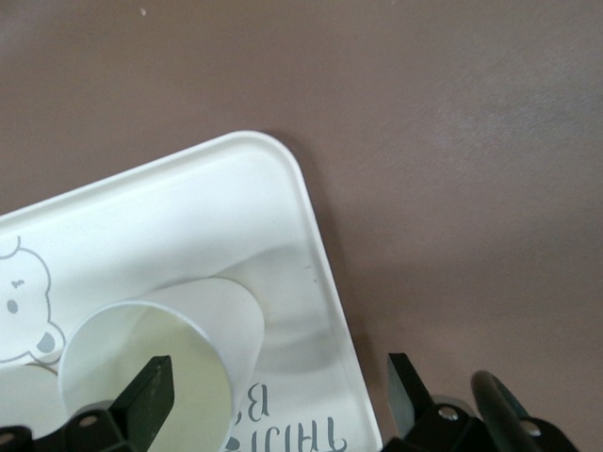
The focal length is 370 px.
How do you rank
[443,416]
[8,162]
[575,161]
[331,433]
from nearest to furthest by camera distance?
[443,416] < [575,161] < [331,433] < [8,162]

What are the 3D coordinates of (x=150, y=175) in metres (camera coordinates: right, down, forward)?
(-0.094, -0.032, 0.223)

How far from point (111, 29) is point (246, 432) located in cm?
26.5

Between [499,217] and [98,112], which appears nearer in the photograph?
[499,217]

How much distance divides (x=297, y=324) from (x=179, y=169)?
11.7 centimetres

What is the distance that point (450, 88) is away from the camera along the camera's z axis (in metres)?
0.194

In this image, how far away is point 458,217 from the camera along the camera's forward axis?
0.200 metres

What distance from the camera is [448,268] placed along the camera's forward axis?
20.4 cm

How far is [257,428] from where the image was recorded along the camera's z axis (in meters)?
0.229

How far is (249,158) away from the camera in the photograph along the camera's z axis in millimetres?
210

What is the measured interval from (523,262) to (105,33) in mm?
279

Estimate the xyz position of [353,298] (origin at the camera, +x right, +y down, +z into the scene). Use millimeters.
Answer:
(29, 42, 214)

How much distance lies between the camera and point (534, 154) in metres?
0.191

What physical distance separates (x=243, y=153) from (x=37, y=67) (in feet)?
0.494

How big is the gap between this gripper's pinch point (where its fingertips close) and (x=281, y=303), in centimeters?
5.6

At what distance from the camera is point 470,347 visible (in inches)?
8.12

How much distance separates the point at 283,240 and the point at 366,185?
0.057 meters

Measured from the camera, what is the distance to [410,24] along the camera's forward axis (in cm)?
19.4

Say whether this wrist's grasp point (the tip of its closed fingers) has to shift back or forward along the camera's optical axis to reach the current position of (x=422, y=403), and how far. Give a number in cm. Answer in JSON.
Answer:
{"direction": "back", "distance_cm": 5.1}

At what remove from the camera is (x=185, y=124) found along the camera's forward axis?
22.0 centimetres

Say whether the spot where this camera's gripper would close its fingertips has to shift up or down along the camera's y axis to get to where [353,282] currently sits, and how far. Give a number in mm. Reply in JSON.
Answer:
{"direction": "up", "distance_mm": 28}

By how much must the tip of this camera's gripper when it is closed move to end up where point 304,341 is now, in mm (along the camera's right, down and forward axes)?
(11, 9, 55)

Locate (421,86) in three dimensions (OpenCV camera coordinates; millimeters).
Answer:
(64, -77, 197)

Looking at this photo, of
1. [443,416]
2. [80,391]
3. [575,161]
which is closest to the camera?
[443,416]

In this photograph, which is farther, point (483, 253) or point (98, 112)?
point (98, 112)

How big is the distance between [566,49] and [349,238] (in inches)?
5.81

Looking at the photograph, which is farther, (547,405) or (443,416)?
(547,405)
